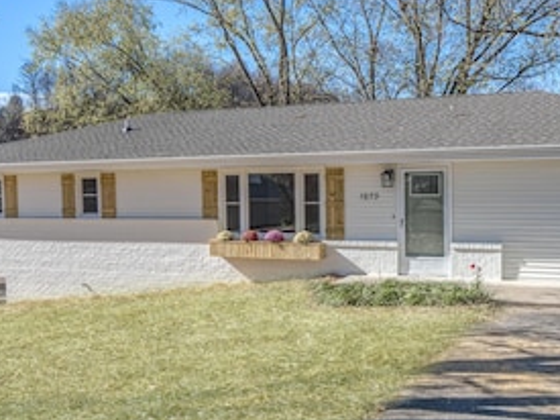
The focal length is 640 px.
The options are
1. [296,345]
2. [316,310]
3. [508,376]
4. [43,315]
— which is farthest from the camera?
[43,315]

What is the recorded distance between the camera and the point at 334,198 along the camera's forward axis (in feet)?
38.0

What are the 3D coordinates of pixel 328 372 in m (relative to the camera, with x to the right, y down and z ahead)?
(0.43, 1.38, 5.52)

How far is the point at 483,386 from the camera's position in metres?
4.93

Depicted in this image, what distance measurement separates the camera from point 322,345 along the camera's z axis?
21.5 feet

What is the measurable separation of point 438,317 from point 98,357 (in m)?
3.94

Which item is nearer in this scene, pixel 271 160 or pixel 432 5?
pixel 271 160

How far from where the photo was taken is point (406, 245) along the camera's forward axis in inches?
441

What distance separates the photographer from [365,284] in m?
9.84

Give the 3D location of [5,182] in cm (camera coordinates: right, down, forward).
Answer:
(-600, -61, 1448)

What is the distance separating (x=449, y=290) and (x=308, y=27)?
1497 cm

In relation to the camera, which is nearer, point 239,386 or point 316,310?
point 239,386

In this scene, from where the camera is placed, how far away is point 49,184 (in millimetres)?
14148

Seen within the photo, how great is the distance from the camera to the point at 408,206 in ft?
36.7

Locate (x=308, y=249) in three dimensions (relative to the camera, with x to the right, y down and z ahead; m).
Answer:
(0.53, 0.70, 11.44)

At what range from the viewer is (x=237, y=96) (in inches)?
1011

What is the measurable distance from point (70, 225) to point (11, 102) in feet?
87.6

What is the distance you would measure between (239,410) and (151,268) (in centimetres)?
893

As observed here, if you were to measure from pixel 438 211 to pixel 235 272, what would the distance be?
13.3 ft

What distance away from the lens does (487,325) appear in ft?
24.0

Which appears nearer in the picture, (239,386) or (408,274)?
(239,386)

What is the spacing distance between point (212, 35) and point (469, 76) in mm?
8781

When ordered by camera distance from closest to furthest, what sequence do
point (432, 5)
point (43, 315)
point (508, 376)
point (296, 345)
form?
point (508, 376), point (296, 345), point (43, 315), point (432, 5)
